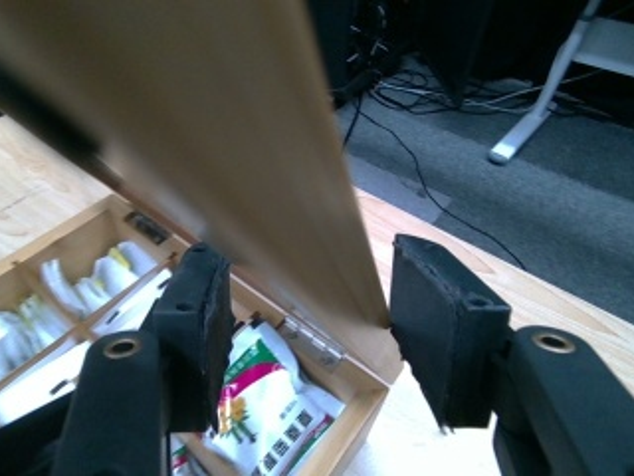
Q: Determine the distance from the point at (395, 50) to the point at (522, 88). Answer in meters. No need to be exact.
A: 0.56 meters
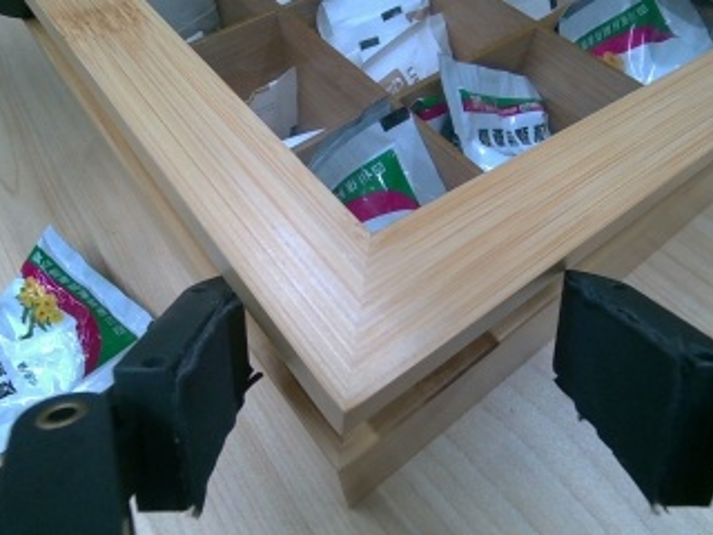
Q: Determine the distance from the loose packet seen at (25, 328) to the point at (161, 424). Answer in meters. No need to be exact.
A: 0.17 meters
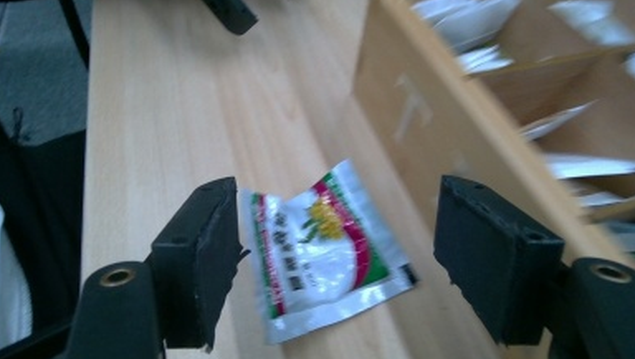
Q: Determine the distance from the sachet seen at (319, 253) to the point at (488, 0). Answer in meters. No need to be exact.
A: 0.16 meters
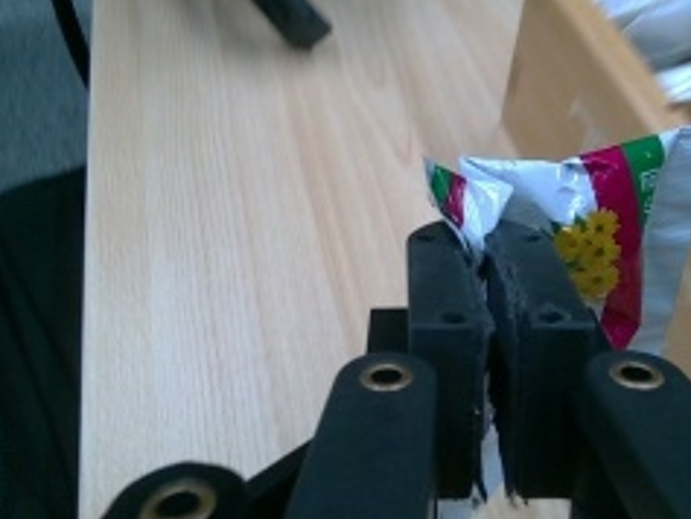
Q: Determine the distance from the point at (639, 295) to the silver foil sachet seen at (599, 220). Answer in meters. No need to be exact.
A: 0.02 meters
